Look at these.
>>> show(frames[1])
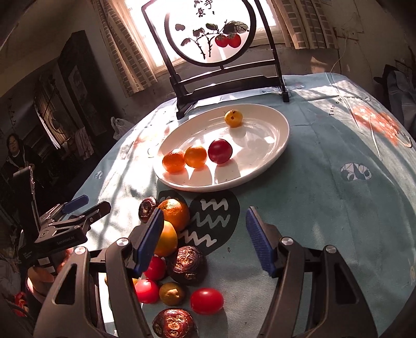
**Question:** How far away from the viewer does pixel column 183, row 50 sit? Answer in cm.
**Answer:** ~43 centimetres

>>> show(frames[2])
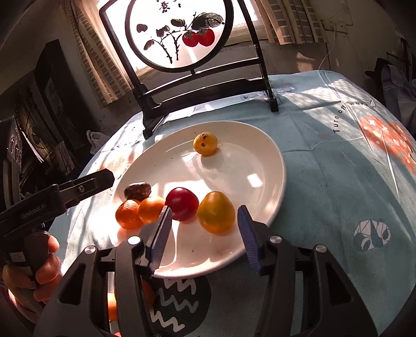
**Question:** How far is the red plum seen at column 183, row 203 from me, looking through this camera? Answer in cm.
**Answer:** ~16 centimetres

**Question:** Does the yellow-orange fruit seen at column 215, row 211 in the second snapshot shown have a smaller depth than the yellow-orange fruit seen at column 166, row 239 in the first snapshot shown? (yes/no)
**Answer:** Yes

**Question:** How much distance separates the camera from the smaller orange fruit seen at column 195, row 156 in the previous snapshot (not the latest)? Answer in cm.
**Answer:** ~25 centimetres

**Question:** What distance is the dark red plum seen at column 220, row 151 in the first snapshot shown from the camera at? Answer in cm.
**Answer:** ~24 centimetres

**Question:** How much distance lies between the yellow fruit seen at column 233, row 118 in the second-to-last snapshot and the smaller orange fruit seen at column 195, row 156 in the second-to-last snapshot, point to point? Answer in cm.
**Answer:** ~13 centimetres

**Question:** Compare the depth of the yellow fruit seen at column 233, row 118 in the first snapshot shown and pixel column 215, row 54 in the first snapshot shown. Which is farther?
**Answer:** Pixel column 215, row 54 in the first snapshot shown

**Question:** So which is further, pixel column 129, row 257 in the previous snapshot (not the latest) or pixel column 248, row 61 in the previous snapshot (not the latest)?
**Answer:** Pixel column 248, row 61 in the previous snapshot (not the latest)

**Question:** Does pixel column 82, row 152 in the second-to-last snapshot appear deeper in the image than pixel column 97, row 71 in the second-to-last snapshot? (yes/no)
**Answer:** Yes

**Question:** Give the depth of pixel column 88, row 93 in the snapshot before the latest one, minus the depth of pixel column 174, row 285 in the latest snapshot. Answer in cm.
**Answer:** 104 centimetres

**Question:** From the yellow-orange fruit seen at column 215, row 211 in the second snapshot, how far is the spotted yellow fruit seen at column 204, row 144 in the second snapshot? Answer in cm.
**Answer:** ~13 centimetres

